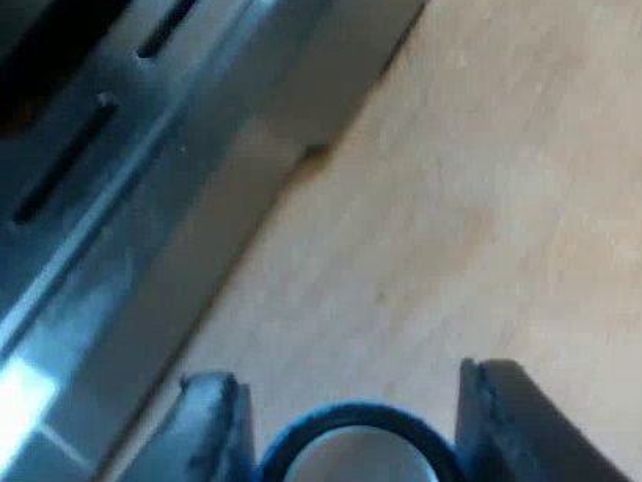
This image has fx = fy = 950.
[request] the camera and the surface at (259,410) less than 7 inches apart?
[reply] nope
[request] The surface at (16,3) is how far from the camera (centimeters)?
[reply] 23.7 centimeters
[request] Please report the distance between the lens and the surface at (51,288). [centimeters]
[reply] 20.1 centimeters
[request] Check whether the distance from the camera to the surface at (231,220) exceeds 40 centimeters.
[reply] nope
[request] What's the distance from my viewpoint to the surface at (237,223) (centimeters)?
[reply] 23.5 centimeters
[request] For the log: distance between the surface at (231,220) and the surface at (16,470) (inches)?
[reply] 3.0 inches
